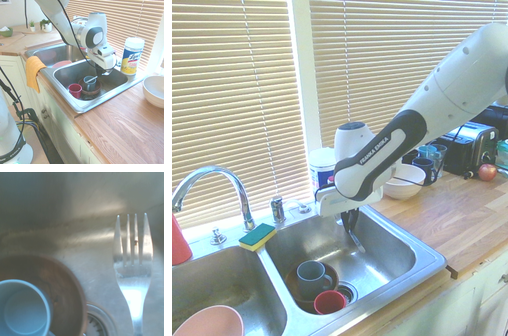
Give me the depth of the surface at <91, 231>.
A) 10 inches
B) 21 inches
A)

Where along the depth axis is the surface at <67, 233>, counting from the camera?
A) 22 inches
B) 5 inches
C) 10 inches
C)

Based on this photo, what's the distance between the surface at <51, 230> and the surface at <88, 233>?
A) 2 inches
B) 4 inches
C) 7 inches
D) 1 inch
A)

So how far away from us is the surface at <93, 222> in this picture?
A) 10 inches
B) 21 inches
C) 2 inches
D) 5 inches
A)

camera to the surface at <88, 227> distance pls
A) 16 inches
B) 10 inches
B)

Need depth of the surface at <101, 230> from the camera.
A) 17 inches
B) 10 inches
B)

